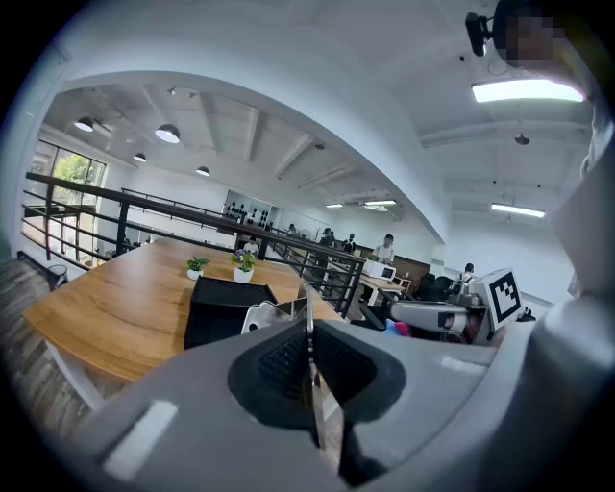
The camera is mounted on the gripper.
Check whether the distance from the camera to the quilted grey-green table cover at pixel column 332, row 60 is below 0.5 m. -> Can't see any quilted grey-green table cover
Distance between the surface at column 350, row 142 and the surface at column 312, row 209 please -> ~4.74 m
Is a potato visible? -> Nope
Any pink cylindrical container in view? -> Nope
